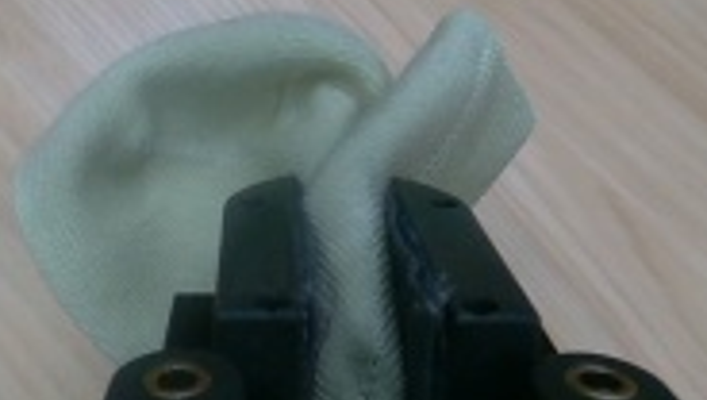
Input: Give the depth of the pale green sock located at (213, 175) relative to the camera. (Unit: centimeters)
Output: Looking through the camera, the pale green sock located at (213, 175) is about 14 centimeters away.
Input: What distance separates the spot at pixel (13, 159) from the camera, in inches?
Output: The camera sees the spot at pixel (13, 159) at a depth of 7 inches.
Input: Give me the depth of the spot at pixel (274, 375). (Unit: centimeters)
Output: The spot at pixel (274, 375) sits 8 centimeters from the camera.
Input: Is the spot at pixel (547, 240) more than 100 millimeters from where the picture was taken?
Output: Yes
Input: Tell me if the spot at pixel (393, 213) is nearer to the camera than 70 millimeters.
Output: No
